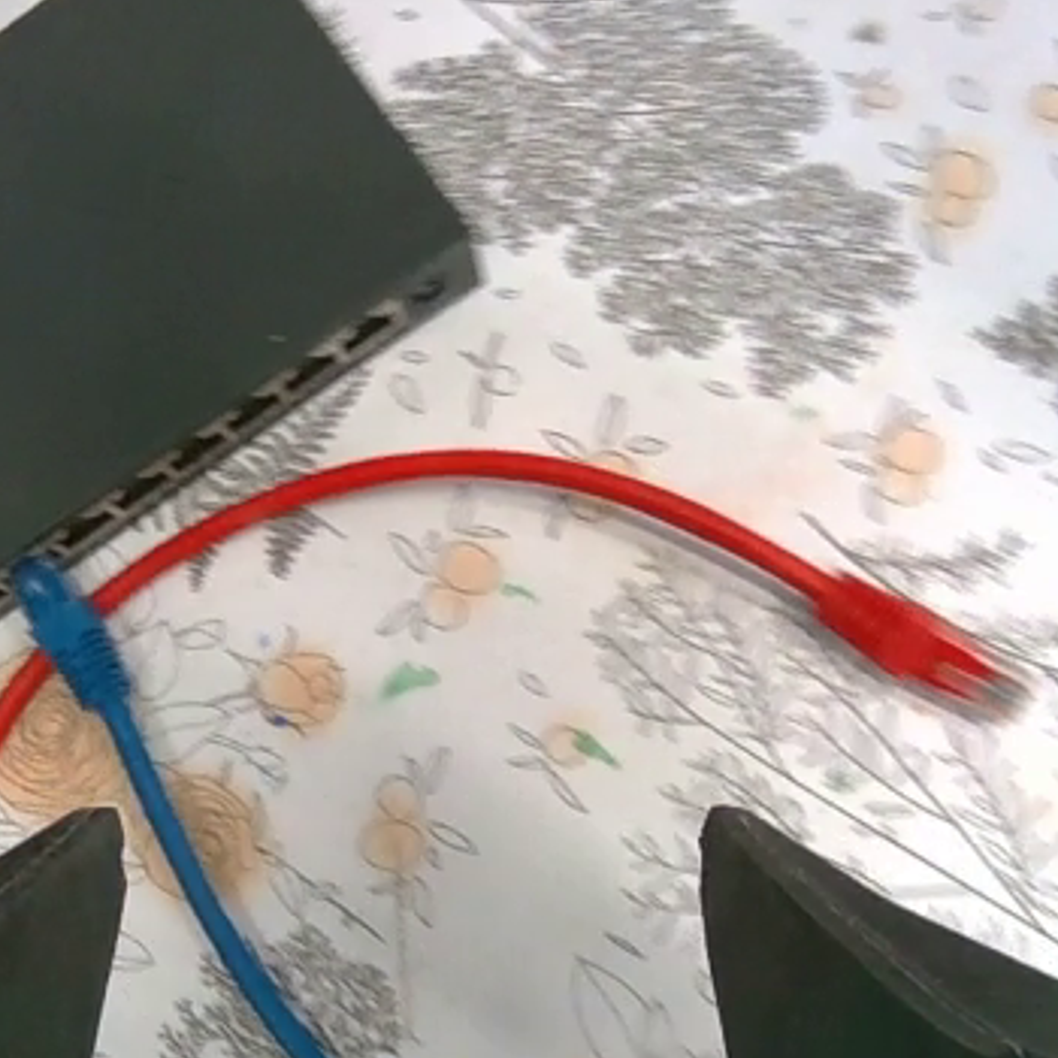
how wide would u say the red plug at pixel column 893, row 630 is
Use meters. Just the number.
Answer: 0.015
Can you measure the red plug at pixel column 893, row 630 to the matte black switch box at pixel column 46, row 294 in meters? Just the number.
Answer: 0.184
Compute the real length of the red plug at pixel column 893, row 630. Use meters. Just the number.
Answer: 0.045
